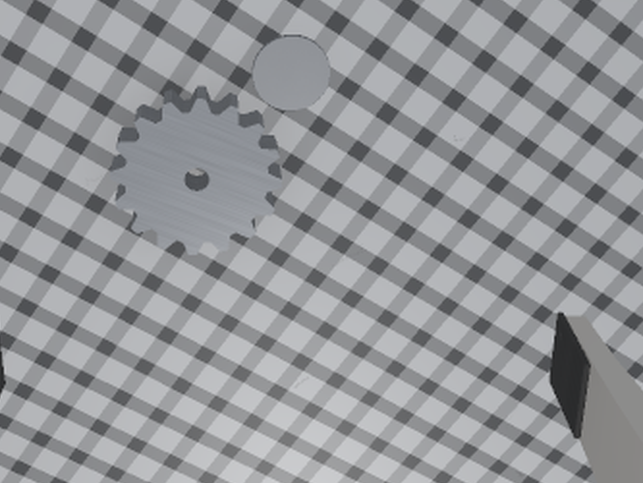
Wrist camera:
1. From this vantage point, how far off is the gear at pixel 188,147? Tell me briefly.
Roughly 28.6 centimeters from the viewpoint.
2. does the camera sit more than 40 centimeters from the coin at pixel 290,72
No
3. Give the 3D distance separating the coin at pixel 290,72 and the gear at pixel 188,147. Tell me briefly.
Looks like 3.8 centimeters.
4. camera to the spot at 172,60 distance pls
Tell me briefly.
28.5 centimeters.
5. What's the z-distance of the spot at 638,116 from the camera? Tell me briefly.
Estimated at 31.1 centimeters.
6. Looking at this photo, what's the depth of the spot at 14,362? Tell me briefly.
32.9 centimeters or so.
